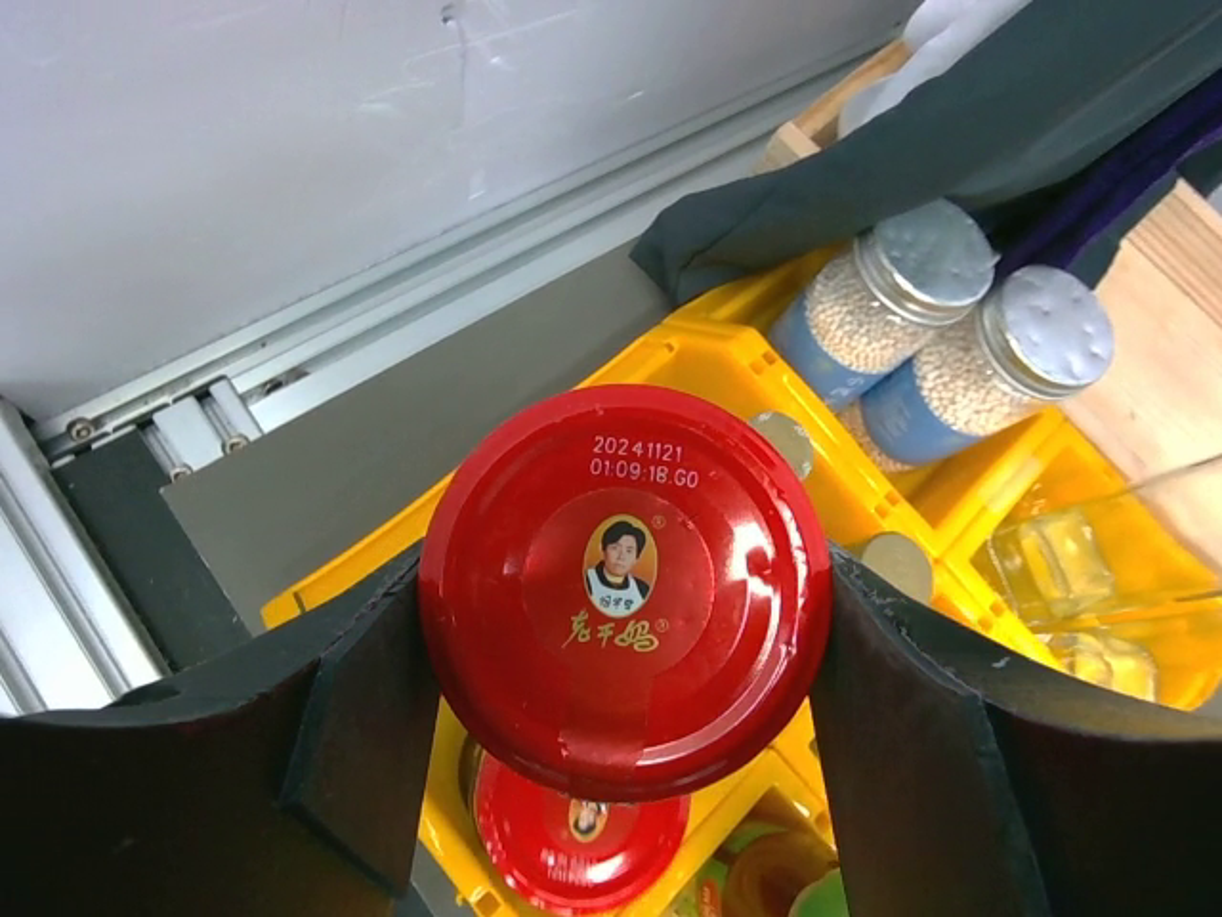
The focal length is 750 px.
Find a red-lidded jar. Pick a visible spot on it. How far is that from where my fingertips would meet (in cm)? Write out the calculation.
Where the fingertips would meet: at (625, 556), depth ~ 14.9 cm
Red-lidded jar: at (625, 568), depth ~ 11.5 cm
Forward = object depth - fingertip depth = 11.5 - 14.9 = -3.4 cm
Right of the fingertips ~ 0.0 cm
Down from the fingertips ~ -0.2 cm
Total distance = sqrt(forward**2 + right**2 + down**2) = sqrt((-3.4)**2 + 0.0**2 + (-0.2)**2) = 3.4 cm
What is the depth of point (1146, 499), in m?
0.40
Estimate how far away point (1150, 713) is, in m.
0.06
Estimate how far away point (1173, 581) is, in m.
0.39
